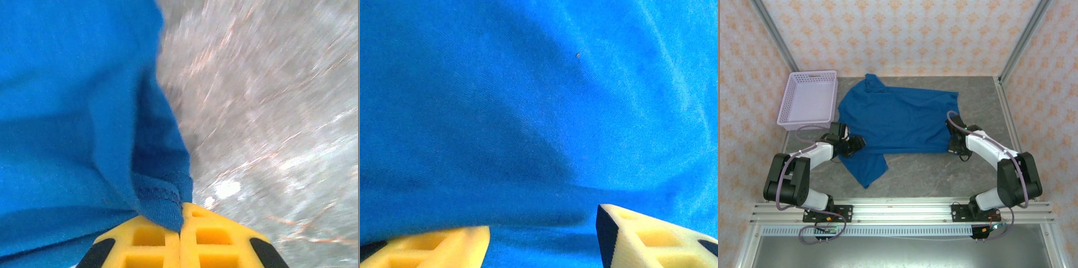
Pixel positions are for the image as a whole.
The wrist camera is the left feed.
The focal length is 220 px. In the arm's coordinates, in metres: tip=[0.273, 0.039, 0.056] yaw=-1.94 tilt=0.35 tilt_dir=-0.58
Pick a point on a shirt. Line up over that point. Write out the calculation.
Shirt: pixel (73, 111)
Going straight down, the gripper lands at: (178, 192)
Offset right in the image ≈ -0.059 m
Offset up in the image ≈ 0.044 m
Image right, in the arm's axes = (cos(yaw), sin(yaw)) = (cos(-1.94), sin(-1.94)) = (-0.361, -0.933)
Image up, in the arm's axes = (-sin(yaw), cos(yaw)) = (0.933, -0.361)
Move = offset right × image right + offset up × image up = -0.059 × (-0.361, -0.933) + 0.044 × (0.933, -0.361) = (0.062, 0.039) m
Goal = tip + move = (0.273, 0.039) + (0.062, 0.039) = (0.335, 0.078) m
Length of the move = √(0.062² + 0.039²) = 0.073 m
Lined up to begin with (within 0.02 m)? 0.073 ≥ 0.02, so no
